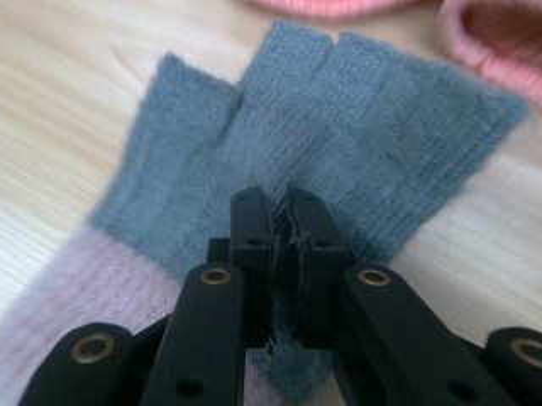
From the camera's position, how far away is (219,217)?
101mm

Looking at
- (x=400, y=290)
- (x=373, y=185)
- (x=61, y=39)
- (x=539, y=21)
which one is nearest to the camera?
(x=400, y=290)

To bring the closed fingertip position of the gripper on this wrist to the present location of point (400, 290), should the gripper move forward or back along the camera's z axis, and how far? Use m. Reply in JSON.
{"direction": "back", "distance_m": 0.043}

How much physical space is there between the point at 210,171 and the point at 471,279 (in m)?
0.094

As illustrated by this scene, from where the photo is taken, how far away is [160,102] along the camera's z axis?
134 mm

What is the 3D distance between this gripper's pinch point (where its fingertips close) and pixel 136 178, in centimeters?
4.8

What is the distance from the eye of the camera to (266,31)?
0.151 metres

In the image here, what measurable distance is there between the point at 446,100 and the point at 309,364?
0.077 meters

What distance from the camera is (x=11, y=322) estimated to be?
11.9cm

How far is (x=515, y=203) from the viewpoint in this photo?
0.137 metres

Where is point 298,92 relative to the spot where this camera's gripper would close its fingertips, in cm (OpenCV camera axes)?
(1.0, -4.3, 0.2)

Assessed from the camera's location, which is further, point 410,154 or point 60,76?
point 60,76

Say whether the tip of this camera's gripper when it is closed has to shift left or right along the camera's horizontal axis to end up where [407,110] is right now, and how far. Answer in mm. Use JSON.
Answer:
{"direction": "right", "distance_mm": 39}

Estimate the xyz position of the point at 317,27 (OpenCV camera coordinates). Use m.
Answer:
(0.018, -0.070, 0.149)

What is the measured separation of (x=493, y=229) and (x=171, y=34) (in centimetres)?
14.5

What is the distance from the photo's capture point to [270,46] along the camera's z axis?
0.131 meters

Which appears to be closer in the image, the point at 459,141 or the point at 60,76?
the point at 459,141

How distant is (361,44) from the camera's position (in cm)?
11.5

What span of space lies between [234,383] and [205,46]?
0.139m

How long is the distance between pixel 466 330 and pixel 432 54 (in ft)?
0.340

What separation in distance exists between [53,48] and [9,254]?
9.0cm

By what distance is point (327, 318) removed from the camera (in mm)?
77

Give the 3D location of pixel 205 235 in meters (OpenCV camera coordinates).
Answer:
(-0.018, 0.009, 0.101)

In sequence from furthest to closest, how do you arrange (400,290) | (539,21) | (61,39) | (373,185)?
(61,39)
(539,21)
(373,185)
(400,290)

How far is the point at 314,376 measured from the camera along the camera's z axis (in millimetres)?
87

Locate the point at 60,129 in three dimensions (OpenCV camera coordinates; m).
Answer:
(-0.085, -0.030, 0.140)
